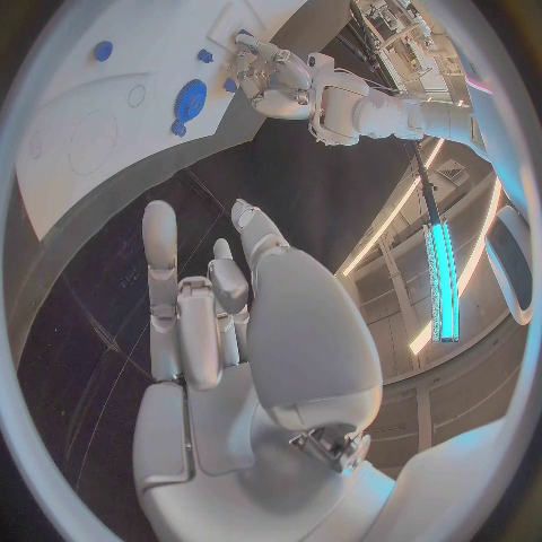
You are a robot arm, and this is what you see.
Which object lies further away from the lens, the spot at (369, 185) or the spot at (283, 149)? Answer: The spot at (369, 185)
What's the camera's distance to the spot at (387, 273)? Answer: ~226.4 cm
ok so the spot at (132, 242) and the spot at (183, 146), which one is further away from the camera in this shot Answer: The spot at (132, 242)
